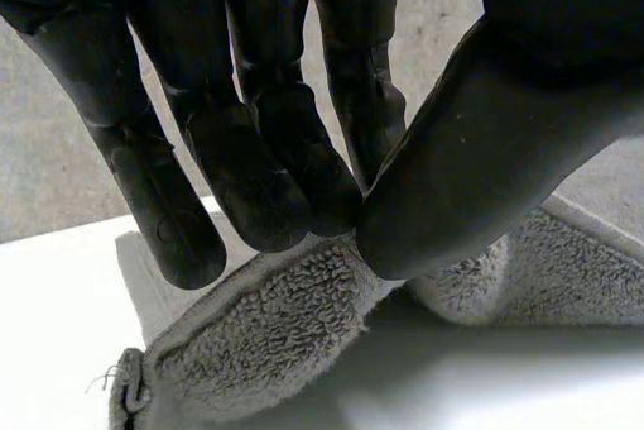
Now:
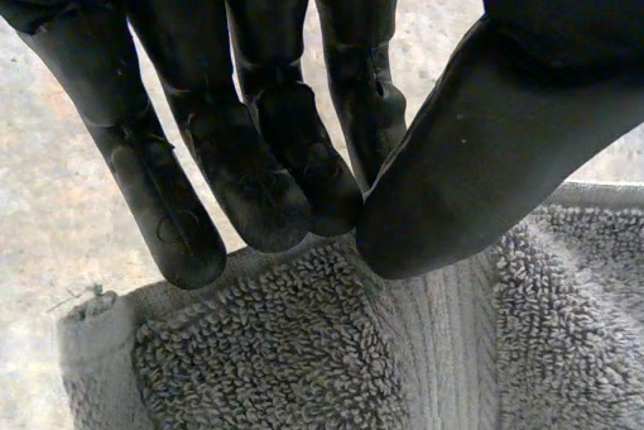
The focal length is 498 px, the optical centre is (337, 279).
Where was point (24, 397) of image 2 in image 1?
out of view
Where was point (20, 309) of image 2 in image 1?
out of view
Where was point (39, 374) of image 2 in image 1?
[0, 136]
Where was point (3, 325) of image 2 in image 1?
out of view
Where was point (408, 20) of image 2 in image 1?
out of view
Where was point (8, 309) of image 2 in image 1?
out of view
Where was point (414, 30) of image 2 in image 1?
out of view
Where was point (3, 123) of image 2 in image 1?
out of view
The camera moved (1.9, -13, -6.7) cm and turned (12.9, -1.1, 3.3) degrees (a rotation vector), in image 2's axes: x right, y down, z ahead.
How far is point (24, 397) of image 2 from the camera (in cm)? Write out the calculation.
Same point in image 1: out of view, so can't triangulate
Depth: about 61.2 cm
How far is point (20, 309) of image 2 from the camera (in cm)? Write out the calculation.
Same point in image 1: out of view, so can't triangulate
Depth: about 60.0 cm
